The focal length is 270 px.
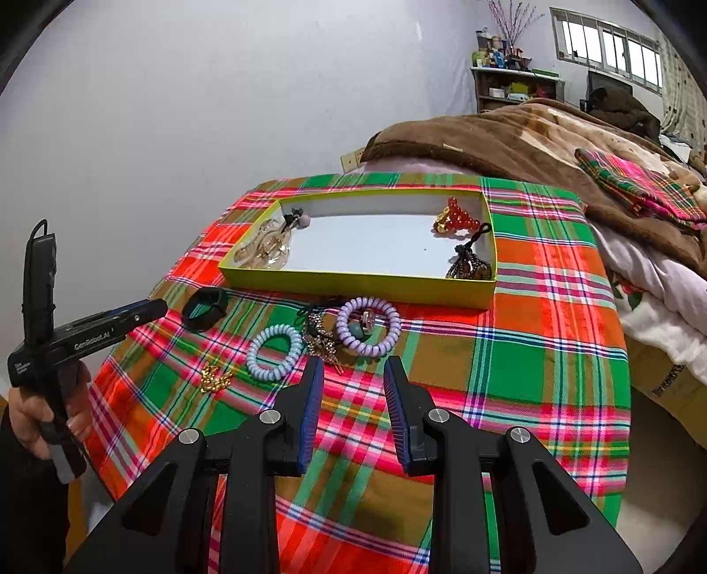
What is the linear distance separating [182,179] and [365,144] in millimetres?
879

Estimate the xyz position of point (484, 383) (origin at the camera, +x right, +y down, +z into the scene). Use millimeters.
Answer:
(91, 59, 164)

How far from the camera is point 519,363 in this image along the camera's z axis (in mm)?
165

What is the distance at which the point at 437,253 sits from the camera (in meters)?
0.259

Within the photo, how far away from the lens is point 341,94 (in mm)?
988

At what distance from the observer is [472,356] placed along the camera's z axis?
18.0 cm

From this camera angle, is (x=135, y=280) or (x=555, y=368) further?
(x=135, y=280)

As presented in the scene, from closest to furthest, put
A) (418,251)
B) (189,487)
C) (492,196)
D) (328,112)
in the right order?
1. (189,487)
2. (418,251)
3. (492,196)
4. (328,112)

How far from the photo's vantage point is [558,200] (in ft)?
0.919

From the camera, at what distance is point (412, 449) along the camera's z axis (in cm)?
6.8

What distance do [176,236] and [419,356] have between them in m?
0.969

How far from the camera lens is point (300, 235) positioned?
34.0 cm

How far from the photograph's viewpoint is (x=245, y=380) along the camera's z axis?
0.211 metres

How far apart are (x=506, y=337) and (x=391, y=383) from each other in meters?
0.130

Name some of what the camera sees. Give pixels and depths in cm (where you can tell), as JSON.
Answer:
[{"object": "lilac coil tie", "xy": [369, 327]}, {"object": "brown blanket", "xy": [508, 137], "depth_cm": 47.1}, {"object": "gold chain", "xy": [214, 378]}, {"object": "pale blue coil tie", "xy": [274, 351]}, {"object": "barred window", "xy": [610, 44]}, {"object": "cluttered shelf", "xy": [513, 84]}]

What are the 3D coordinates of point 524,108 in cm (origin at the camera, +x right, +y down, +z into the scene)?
(65.2, -71.2, 68.4)

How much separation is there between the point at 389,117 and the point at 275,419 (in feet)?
5.033

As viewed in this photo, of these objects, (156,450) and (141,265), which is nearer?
(156,450)
